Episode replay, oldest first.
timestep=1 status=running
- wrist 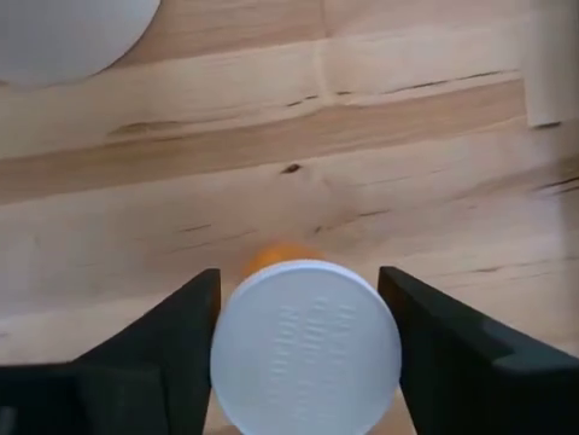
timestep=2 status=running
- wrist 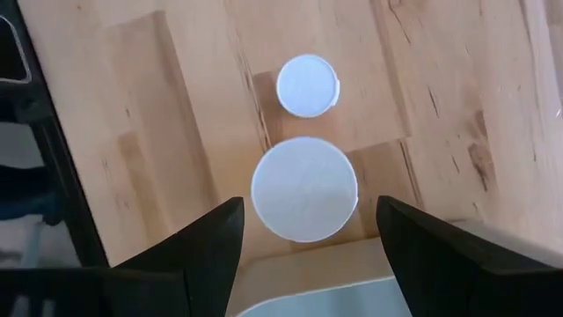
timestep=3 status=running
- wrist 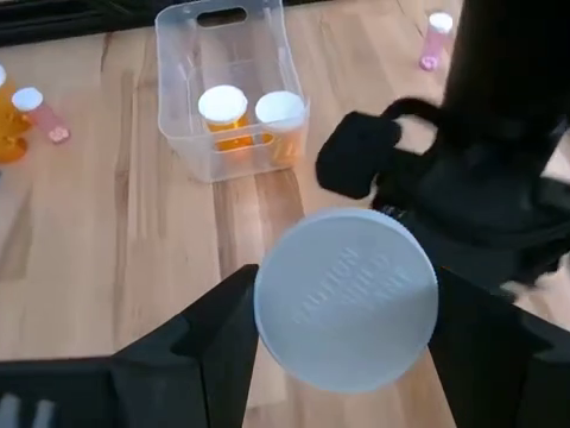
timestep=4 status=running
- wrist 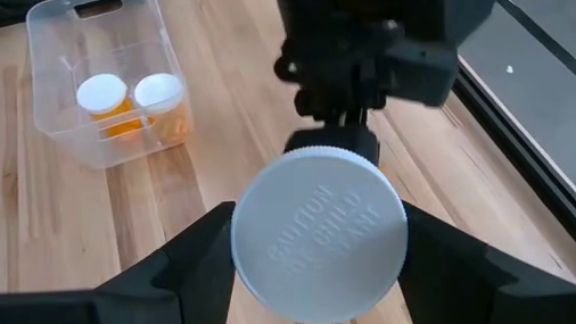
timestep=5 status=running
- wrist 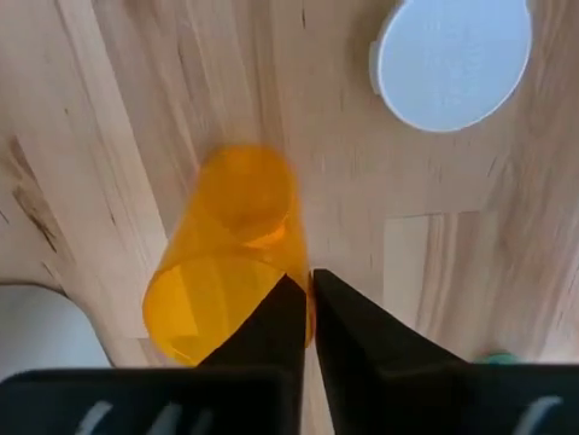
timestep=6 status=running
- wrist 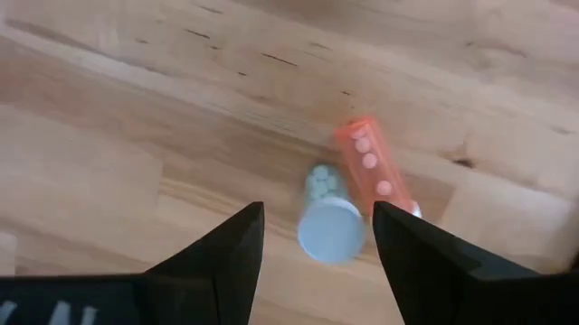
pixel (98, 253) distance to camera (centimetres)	20
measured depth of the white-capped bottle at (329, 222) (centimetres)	11
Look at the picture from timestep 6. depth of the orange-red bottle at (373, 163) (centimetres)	17
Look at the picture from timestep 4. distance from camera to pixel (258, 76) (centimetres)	46
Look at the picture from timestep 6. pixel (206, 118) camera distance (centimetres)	17
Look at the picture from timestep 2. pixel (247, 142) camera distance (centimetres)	19
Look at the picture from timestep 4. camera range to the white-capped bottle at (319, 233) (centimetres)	9
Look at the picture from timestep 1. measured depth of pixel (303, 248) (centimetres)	16
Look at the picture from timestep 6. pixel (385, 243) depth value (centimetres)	9
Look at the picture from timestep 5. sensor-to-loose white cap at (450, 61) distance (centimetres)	12
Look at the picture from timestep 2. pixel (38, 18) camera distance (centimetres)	19
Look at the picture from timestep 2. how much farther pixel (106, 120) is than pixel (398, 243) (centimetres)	10
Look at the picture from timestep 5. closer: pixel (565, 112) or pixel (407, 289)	pixel (565, 112)
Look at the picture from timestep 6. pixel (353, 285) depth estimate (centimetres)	19
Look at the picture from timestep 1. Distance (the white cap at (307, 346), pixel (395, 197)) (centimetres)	9
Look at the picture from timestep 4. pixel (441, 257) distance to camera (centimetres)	8
